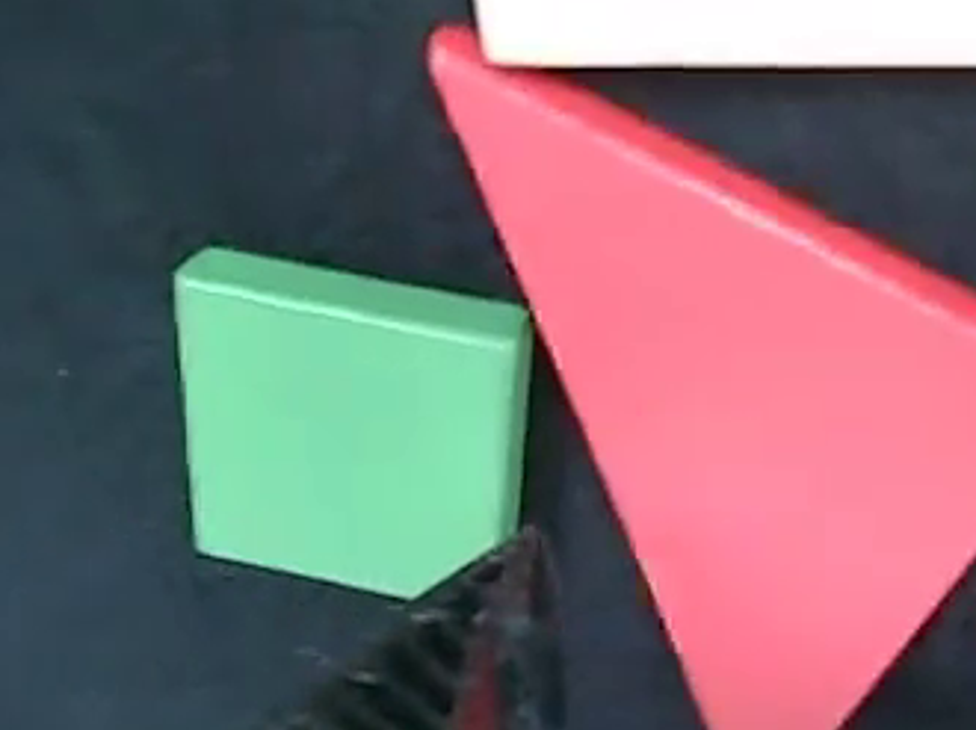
- If you traced a finger across the picture starting from its left side, would it hit the red triangle after the green square?
= yes
- To blur out the red triangle for privacy, which half of the image can stay sharp, right or left?
= left
